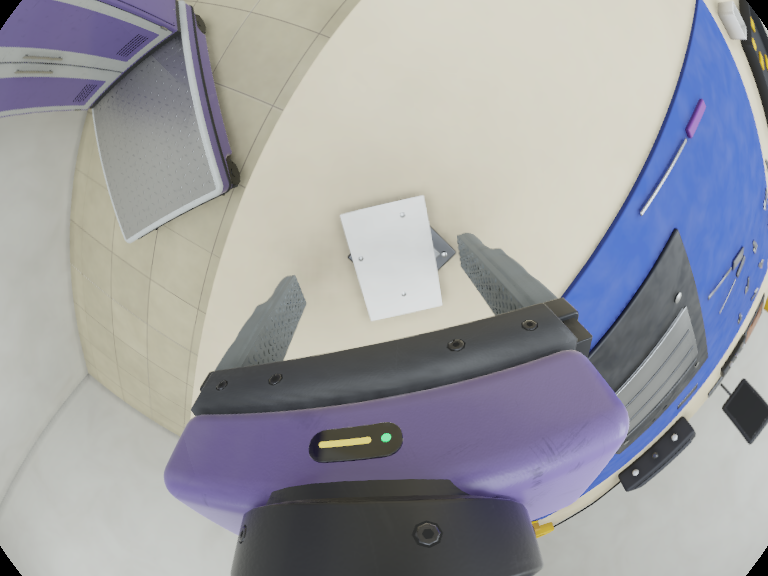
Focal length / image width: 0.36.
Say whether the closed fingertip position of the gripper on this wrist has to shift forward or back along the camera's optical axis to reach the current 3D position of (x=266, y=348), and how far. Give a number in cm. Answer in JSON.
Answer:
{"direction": "back", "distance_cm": 6.1}

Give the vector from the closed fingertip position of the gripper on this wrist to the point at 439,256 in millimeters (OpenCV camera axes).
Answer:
(46, -12, 22)

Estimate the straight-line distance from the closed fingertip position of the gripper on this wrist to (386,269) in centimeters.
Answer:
2.3

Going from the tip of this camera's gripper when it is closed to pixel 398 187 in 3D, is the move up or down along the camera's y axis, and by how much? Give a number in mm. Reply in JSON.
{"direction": "up", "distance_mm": 59}

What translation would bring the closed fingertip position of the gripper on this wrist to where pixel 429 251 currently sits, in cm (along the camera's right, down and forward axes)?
(3.8, -1.5, 1.7)

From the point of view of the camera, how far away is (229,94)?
27.41 inches

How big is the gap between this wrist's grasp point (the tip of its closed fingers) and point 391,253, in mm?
24

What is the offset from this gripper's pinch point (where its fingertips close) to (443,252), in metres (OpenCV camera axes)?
(0.048, -0.015, 0.018)

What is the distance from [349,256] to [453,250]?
0.079 metres

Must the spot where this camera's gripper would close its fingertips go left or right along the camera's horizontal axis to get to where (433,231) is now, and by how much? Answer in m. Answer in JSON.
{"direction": "right", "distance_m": 0.040}

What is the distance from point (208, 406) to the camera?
6.6cm

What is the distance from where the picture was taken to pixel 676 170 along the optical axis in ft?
0.535

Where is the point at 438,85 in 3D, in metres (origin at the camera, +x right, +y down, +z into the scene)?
(0.038, -0.140, 0.155)

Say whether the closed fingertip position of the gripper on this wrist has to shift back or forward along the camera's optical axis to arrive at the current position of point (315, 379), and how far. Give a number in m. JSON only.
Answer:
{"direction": "back", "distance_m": 0.116}

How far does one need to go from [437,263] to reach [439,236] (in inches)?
0.84

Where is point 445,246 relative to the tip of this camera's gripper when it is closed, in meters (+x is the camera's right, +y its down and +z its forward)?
(0.050, -0.019, 0.019)

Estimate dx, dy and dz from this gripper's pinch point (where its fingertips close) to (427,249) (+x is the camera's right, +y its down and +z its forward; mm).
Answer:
(36, -17, 16)

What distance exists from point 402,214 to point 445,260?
0.164 ft

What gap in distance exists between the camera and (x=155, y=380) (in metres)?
1.274

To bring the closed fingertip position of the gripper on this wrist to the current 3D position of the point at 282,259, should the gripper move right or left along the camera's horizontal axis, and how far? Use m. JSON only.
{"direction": "left", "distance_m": 0.075}
